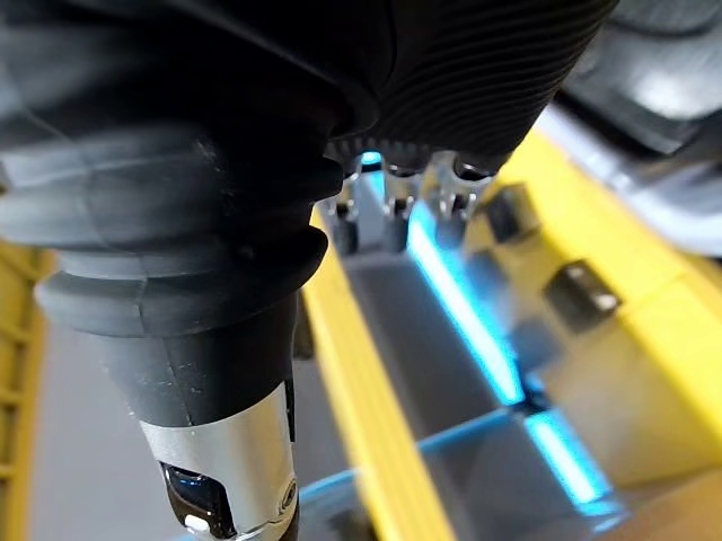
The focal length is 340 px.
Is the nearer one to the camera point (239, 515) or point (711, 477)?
point (239, 515)

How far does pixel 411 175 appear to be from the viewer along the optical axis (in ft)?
0.490

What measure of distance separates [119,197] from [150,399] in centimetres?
4.3

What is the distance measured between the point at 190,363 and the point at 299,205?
1.42 inches

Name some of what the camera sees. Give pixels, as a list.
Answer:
- housing (666, 68)

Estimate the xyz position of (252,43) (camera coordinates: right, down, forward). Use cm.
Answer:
(-1.4, -3.3, 4.6)

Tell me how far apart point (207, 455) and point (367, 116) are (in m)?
0.084

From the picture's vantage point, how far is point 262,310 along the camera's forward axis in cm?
6.4

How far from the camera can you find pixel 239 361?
6.8 centimetres

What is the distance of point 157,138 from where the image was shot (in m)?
0.046

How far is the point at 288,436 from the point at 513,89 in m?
0.106

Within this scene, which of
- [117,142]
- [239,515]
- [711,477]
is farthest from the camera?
[711,477]

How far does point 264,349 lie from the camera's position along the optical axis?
0.071 m

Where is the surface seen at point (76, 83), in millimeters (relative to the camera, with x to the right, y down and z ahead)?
(-33, -24, 39)

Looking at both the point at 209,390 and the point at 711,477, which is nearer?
the point at 209,390

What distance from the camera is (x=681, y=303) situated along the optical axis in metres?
0.468

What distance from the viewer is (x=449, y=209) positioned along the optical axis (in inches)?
6.20

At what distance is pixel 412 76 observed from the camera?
0.229 ft
